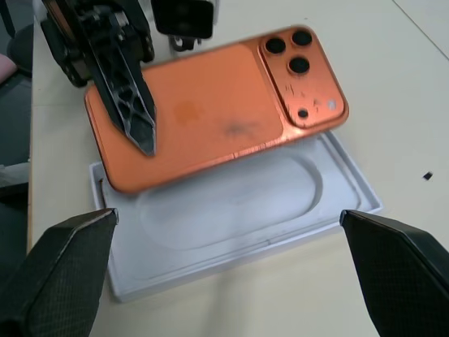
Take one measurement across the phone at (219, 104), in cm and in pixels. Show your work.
Actual span ≈ 15.8 cm
Edges: (98, 144), (331, 68)
Span in the image = √((331 - 98)² + (144 - 68)²) = 245 px
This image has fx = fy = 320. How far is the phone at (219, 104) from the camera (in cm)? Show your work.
Depth = focal length · actual span / span in the image = 320 · 15.8 / 245 = 20.6 cm
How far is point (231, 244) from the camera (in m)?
0.215
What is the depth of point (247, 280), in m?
0.207
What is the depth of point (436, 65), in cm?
32.8
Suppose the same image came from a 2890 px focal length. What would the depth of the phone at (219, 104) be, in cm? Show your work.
Depth = focal length · actual span / span in the image = 2890 · 15.8 / 245 = 186.4 cm
